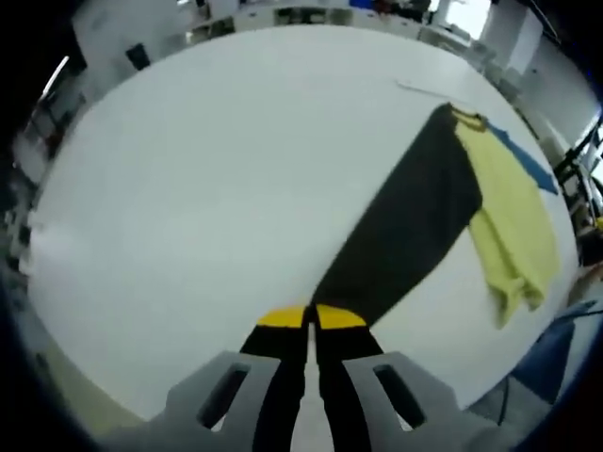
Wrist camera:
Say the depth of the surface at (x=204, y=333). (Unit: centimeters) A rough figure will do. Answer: 16 centimeters
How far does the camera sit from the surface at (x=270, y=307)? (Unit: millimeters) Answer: 169 millimeters
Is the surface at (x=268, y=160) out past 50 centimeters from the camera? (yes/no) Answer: no
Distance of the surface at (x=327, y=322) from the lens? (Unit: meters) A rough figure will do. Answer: 0.09 meters
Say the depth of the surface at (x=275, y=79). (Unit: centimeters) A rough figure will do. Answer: 32 centimeters
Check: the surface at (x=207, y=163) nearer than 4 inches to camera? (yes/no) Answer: no
